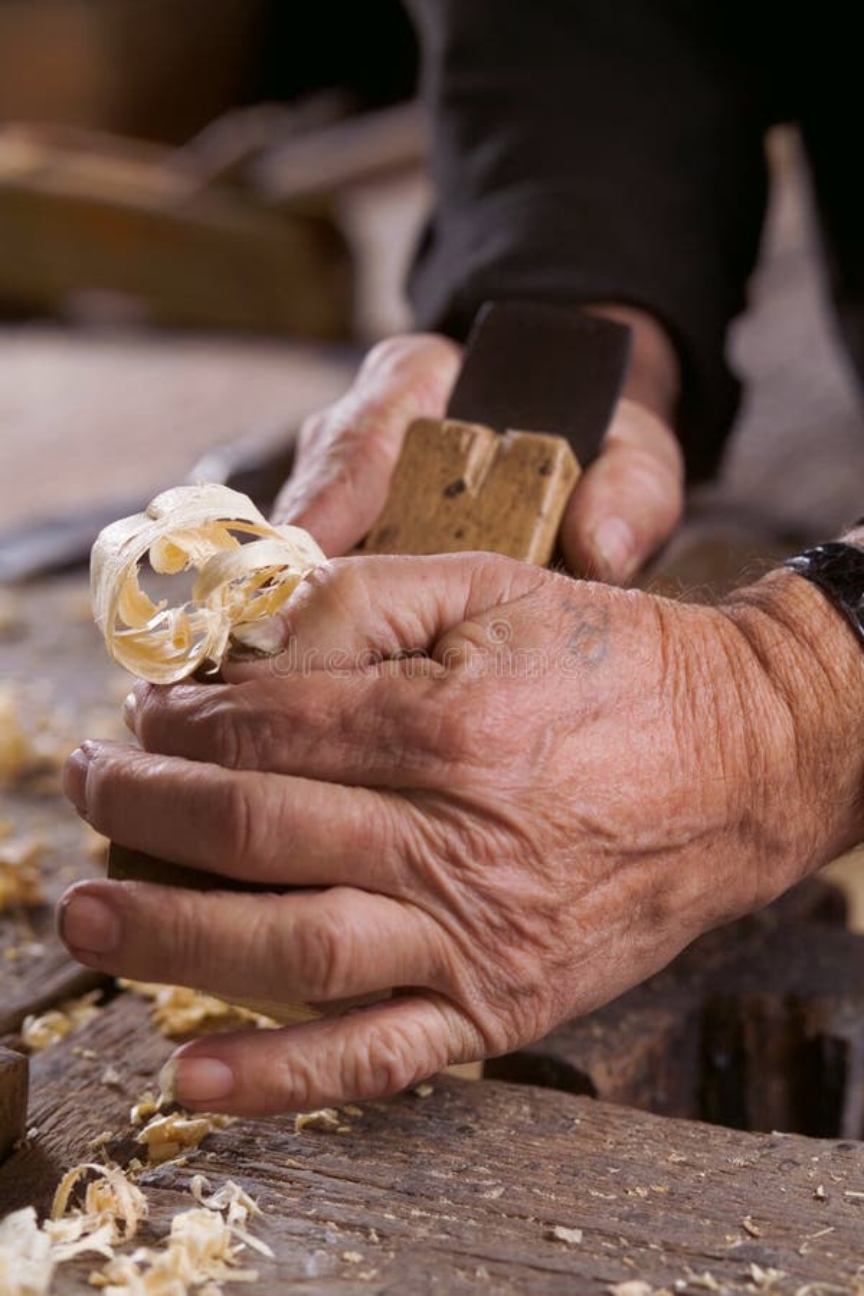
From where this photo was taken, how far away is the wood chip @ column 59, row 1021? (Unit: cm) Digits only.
51.0
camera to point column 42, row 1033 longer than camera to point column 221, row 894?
yes
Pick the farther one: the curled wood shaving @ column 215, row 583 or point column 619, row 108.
point column 619, row 108
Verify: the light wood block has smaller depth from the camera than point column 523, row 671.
no
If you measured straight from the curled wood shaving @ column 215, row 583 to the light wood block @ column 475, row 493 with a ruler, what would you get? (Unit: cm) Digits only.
8.8
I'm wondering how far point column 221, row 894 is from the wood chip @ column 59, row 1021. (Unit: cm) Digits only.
9.4
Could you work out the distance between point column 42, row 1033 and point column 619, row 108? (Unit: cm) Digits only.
38.1
